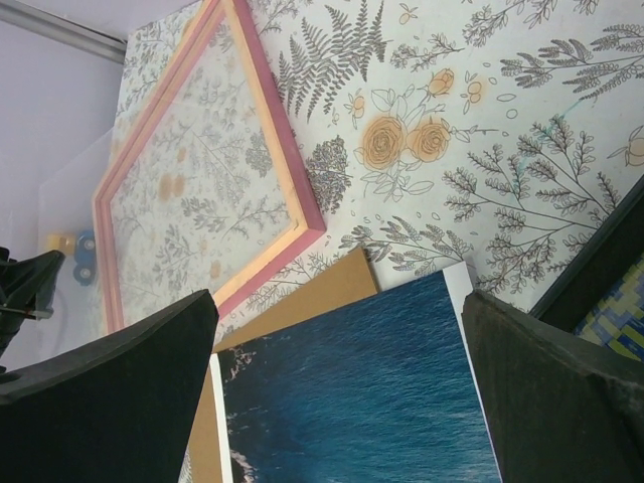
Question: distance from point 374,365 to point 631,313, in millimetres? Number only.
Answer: 177

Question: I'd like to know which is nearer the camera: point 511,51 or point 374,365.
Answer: point 511,51

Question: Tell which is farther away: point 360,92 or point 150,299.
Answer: point 150,299

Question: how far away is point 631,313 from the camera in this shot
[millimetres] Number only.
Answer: 142

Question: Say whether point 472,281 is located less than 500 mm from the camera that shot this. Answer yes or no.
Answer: Yes

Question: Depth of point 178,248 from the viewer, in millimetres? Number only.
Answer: 532

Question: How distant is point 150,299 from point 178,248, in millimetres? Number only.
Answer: 95

